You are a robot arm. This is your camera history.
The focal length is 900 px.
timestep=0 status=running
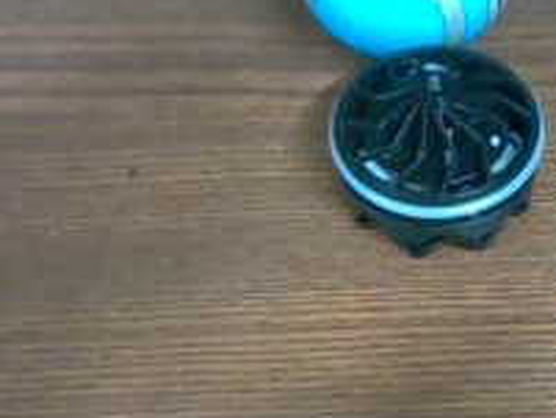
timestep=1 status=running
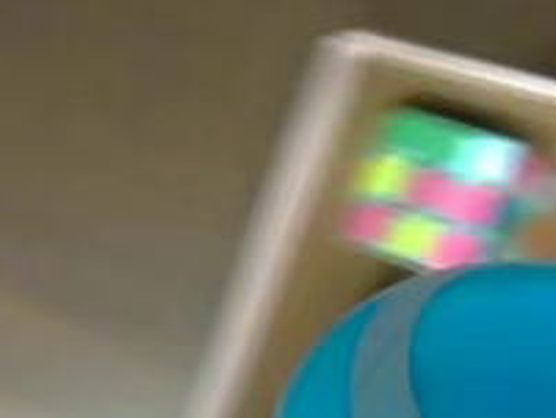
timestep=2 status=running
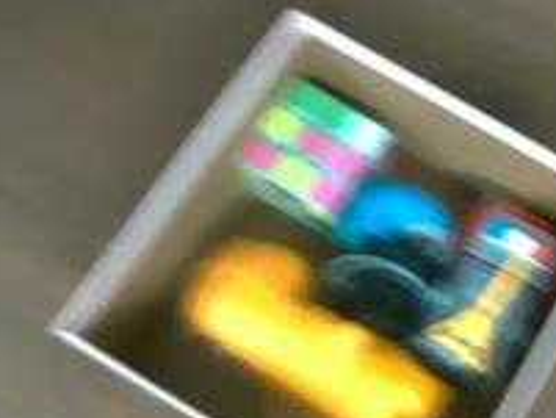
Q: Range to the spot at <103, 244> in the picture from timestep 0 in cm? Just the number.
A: 24.5
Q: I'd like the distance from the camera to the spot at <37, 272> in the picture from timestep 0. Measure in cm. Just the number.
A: 24.4
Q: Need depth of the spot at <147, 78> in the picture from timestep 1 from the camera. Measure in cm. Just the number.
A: 50.1
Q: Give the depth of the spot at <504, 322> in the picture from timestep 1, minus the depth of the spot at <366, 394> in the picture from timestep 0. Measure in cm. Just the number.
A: -12.3
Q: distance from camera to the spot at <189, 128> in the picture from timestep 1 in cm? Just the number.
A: 48.1
